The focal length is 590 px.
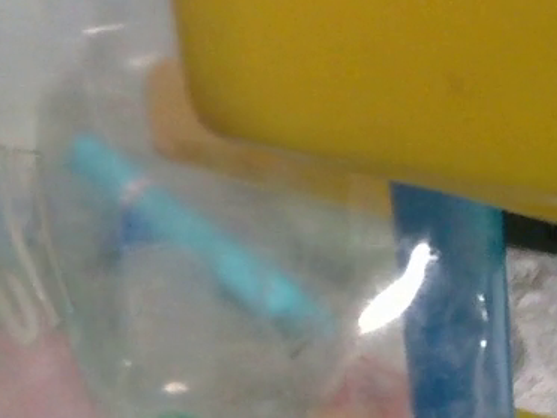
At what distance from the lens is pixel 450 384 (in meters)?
0.064

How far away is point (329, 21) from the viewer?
1.42 inches

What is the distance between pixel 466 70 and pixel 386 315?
0.035 m

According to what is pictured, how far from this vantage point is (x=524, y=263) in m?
0.623

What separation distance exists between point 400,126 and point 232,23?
14mm

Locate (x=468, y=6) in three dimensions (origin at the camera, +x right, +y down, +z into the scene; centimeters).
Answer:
(1.0, -1.1, 3.2)

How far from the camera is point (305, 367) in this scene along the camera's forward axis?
6.2 centimetres

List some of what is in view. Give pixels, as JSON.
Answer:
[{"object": "clear bottle", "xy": [81, 160]}]

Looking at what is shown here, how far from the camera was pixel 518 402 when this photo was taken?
457mm

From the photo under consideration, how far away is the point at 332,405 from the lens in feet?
0.201

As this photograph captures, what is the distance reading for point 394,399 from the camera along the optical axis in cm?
6.2

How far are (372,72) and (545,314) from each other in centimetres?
59.5

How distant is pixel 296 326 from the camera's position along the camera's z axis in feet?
0.203

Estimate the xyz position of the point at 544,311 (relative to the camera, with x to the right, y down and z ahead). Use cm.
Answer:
(25.9, 10.0, 56.5)
